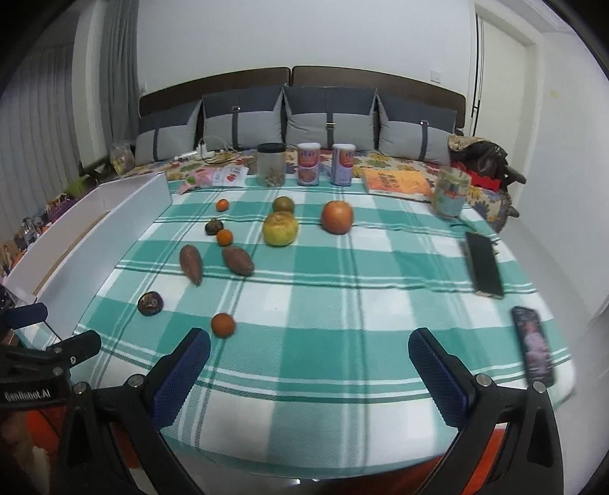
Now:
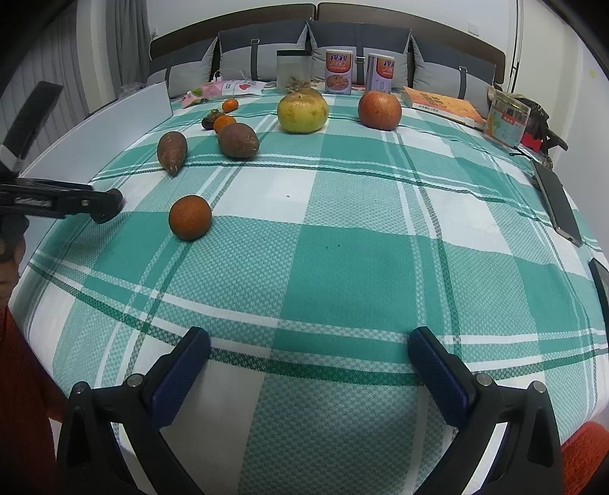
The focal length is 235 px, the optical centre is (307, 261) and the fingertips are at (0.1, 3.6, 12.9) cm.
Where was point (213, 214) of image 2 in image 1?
[234, 321]
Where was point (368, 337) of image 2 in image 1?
[320, 382]
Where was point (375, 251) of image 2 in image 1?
[323, 341]
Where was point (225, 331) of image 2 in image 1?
[252, 384]
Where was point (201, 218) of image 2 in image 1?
[230, 327]
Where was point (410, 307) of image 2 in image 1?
[341, 368]
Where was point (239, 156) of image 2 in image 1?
[241, 273]
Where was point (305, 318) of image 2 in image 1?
[290, 376]
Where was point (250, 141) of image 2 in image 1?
[248, 266]
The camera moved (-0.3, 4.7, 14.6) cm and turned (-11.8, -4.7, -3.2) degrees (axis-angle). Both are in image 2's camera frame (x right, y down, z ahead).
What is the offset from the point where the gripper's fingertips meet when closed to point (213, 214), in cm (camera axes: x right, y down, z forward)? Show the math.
In image 1: (234, 321)
Lens distortion: too large to triangulate
Depth ≈ 16.9 cm
Right of the camera ≈ -7.3 cm
Down from the camera ≈ -3.7 cm
Offset = (right, down, depth) - fingertips = (-7.3, -3.7, 16.9) - (0.1, 3.6, 12.9) = (-7.4, -7.3, 4.0) cm
Between the fingers? no
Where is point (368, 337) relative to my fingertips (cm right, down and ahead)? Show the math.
In image 1: (320, 382)
Lens distortion: too large to triangulate
Depth ≈ 10.9 cm
Right of the camera ≈ 3.0 cm
Down from the camera ≈ 3.7 cm
Offset = (right, down, depth) - fingertips = (3.0, 3.7, 10.9) - (0.1, 3.6, 12.9) = (2.9, 0.1, -2.0) cm
Between the fingers? maybe
